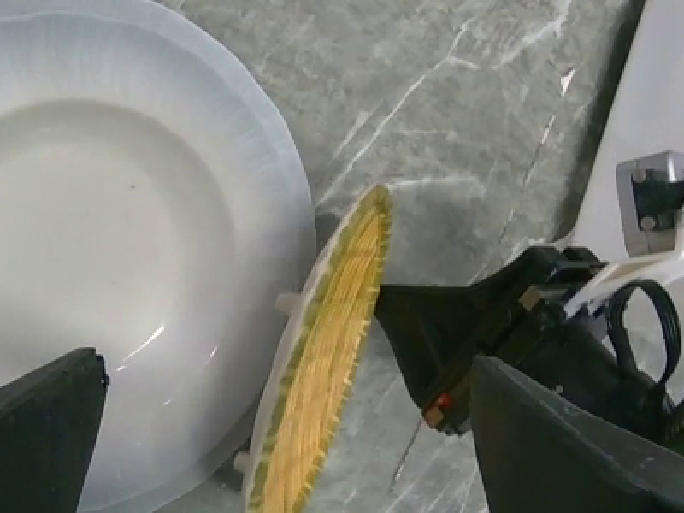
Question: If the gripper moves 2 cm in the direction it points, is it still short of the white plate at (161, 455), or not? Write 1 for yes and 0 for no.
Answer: 1

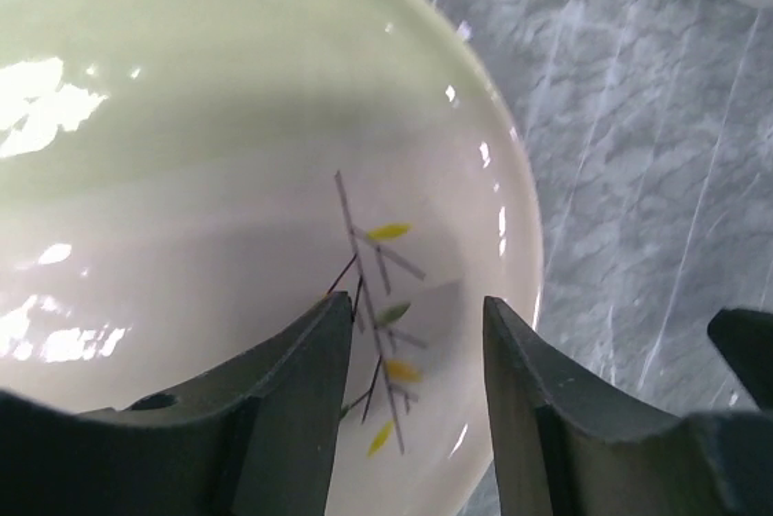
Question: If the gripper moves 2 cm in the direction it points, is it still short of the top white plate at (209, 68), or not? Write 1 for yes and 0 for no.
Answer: 1

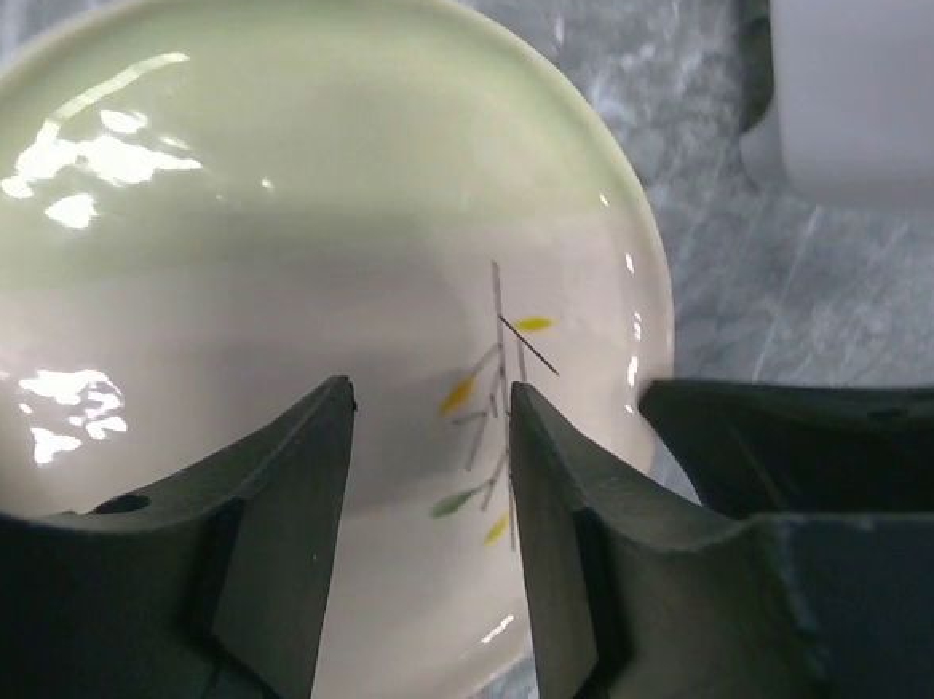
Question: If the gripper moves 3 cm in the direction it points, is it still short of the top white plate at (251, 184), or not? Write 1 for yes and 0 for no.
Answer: 1

